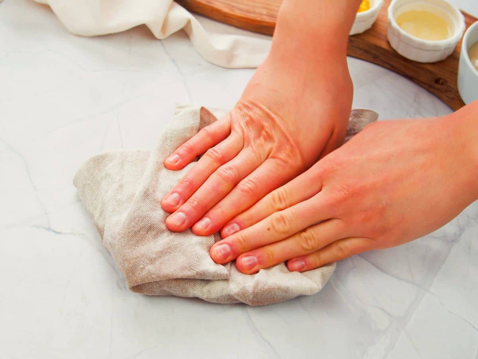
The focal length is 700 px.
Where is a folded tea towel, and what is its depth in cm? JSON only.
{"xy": [171, 251], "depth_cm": 58.5}
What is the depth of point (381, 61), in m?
0.793
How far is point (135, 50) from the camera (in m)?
0.783
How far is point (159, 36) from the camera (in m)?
0.789
